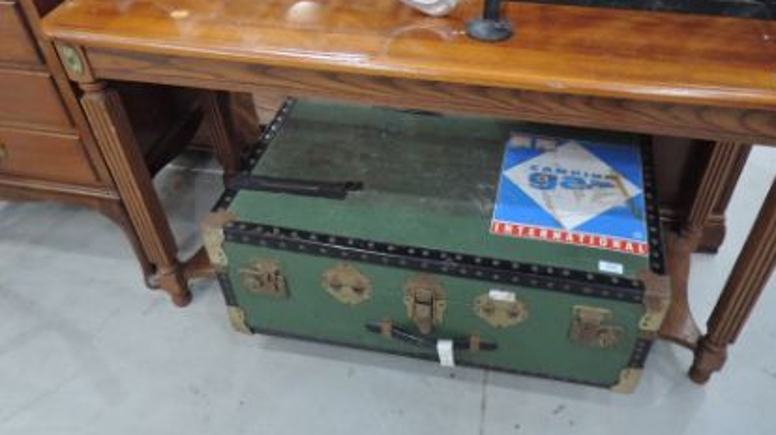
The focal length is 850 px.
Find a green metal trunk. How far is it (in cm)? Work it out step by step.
Location: (426, 248)
Endpoints: (223, 195), (662, 312)
Span in the image = sqrt((662 - 223)^2 + (312 - 195)^2) = 454 px
Real span ≈ 90.8 cm
Depth = focal length * real span / span in the image = 850 * 90.8 / 454 = 170.0 cm
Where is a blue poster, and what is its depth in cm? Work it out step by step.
Location: (572, 194)
Endpoints: (501, 179), (643, 207)
Span in the image = sqrt((643 - 501)^2 + (207 - 179)^2) = 145 px
Real span ≈ 28.6 cm
Depth = focal length * real span / span in the image = 850 * 28.6 / 145 = 167.7 cm
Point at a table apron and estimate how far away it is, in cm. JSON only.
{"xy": [467, 100], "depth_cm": 145.8}
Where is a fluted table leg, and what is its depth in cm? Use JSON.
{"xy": [758, 259], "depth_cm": 159.3}
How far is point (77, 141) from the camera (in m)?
1.821
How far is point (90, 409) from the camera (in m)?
1.815
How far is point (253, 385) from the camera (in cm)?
186.1
